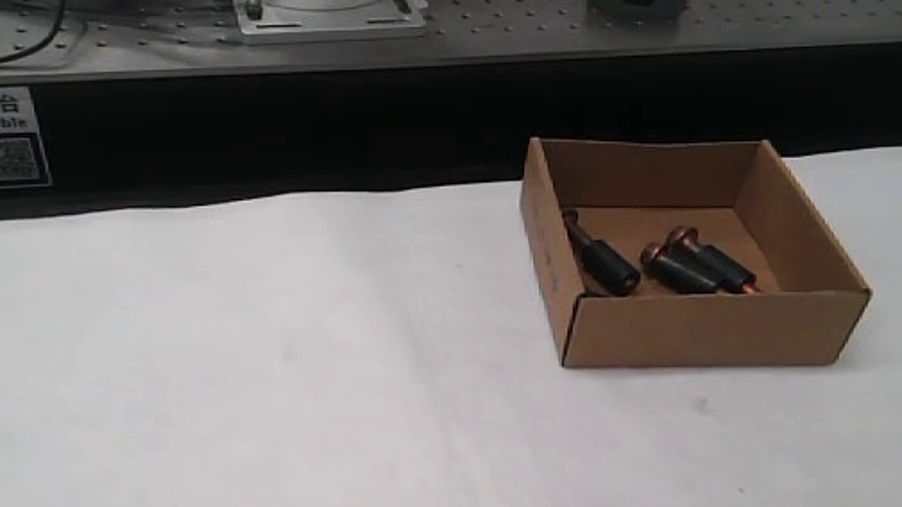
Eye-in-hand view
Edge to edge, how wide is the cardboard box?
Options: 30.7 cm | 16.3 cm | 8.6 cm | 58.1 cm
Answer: 16.3 cm
